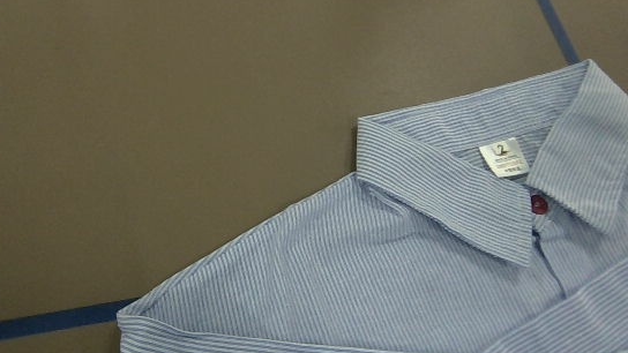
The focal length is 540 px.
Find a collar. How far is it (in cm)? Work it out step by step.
Position in the image: (403, 157)
Edge pixels: (481, 92), (525, 266)
Size in the image = √((525 - 481)² + (266 - 92)²) = 179 px
True size ≈ 11.7 cm
Depth = focal length · true size / size in the image = 540 · 11.7 / 179 = 35.3 cm
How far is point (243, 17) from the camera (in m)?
0.37
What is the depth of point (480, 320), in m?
0.30
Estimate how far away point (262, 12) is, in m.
0.37
